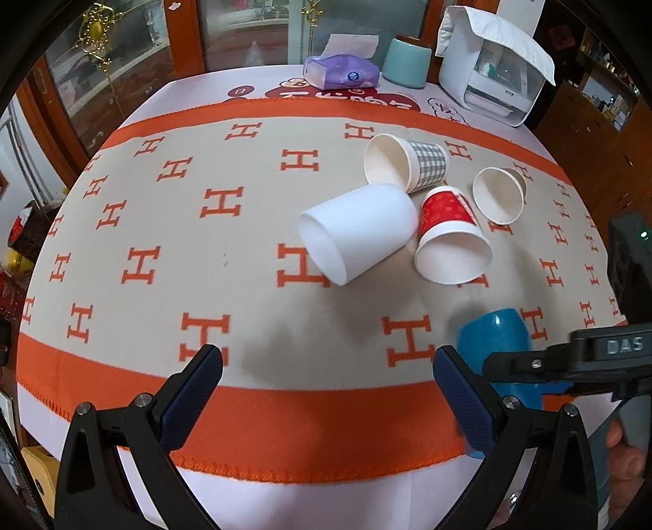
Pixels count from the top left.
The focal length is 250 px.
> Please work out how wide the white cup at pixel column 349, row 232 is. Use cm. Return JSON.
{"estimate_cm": 6.1}
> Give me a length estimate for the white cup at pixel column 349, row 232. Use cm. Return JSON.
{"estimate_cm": 10.1}
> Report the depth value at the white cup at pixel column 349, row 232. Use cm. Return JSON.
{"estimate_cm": 17.6}
